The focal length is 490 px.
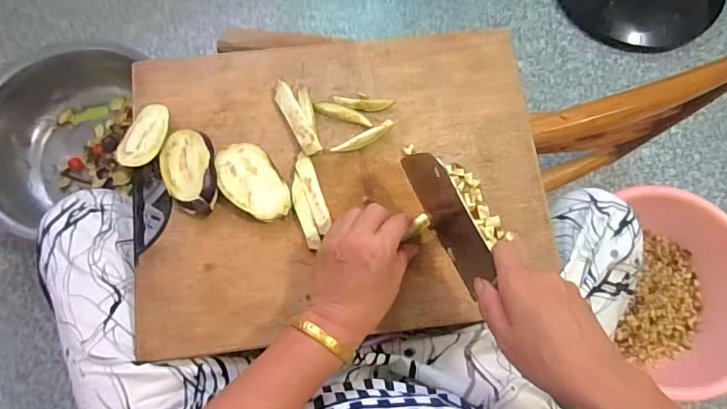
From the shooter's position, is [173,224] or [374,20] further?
[374,20]

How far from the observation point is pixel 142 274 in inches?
17.54

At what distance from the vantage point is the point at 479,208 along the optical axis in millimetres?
466

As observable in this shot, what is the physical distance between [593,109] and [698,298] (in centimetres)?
51.2

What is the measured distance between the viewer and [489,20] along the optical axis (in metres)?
0.979

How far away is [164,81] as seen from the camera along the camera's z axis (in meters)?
0.491

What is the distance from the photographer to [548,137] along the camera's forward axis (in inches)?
20.80

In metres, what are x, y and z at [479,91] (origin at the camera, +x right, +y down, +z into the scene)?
(0.120, -0.117, 0.506)

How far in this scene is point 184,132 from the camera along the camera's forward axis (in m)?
0.462

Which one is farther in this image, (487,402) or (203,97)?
(203,97)

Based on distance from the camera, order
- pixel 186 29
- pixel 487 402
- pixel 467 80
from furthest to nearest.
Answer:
pixel 186 29, pixel 467 80, pixel 487 402

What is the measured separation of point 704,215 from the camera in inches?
31.65

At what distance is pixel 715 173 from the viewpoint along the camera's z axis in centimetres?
90.9

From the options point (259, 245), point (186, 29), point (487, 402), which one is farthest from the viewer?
point (186, 29)

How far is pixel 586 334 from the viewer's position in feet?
1.045

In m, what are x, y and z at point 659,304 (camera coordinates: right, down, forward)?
(0.493, 0.166, 0.813)

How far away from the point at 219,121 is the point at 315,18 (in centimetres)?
56.2

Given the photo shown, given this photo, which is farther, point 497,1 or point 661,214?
point 497,1

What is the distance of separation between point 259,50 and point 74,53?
21.32 inches

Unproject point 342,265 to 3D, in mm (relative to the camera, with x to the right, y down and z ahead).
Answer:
(-17, 49, 390)

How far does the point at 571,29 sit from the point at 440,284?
2.448ft

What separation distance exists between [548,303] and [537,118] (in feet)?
0.915

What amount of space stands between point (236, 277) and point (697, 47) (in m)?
1.015
